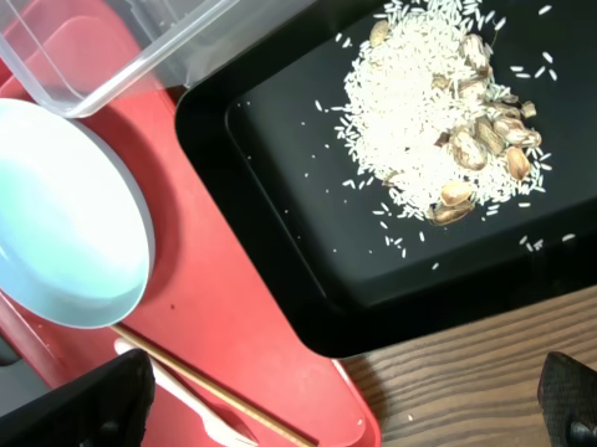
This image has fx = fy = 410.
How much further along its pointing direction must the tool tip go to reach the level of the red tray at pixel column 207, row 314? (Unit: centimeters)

19.2 centimeters

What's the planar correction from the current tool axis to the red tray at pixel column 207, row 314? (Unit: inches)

left 4.4 inches, down 5.2 inches

